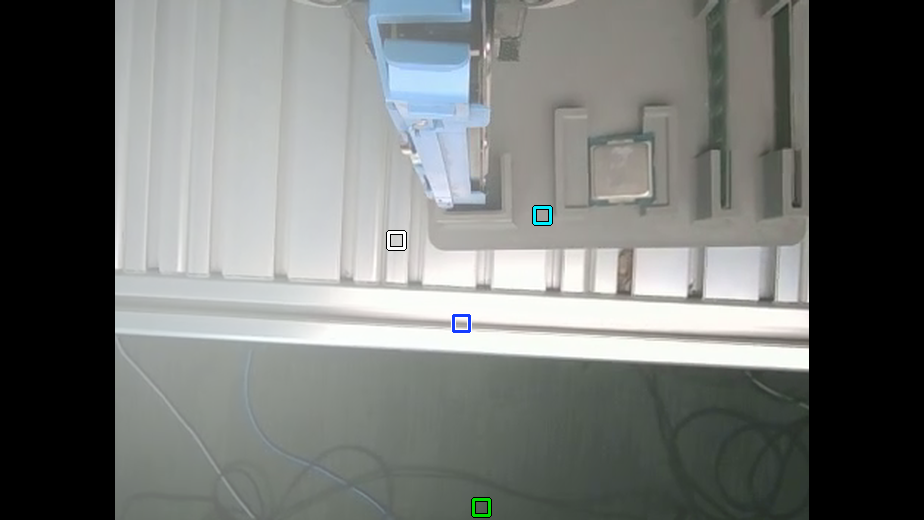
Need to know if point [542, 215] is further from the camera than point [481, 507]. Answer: nope
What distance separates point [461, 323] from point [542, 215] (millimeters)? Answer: 77
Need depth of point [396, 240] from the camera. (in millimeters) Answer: 337
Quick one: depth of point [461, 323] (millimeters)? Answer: 335
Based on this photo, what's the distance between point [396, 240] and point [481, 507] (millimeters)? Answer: 980
